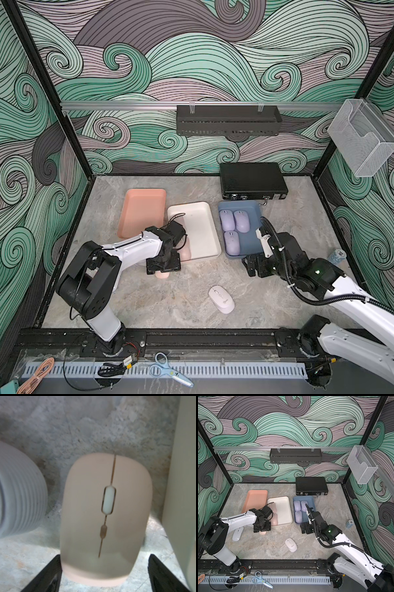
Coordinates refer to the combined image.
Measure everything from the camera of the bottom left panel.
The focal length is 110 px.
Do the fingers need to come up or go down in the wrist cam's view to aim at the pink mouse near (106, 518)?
up

